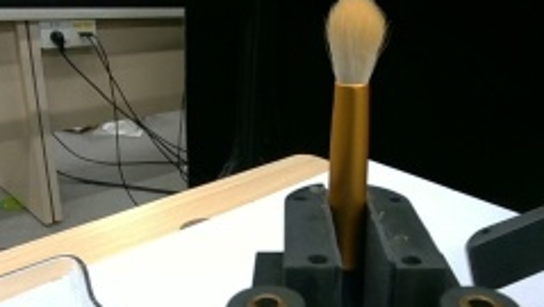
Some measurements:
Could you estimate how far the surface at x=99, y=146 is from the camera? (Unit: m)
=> approx. 2.374 metres
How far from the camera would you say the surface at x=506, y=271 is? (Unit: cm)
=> approx. 18.0 centimetres
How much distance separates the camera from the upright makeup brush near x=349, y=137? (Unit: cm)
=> approx. 10.1 centimetres
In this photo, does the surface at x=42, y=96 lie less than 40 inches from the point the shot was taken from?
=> no
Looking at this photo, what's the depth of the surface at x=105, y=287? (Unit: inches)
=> approx. 14.1 inches
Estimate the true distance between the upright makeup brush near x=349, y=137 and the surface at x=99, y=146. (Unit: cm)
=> approx. 241.7 centimetres
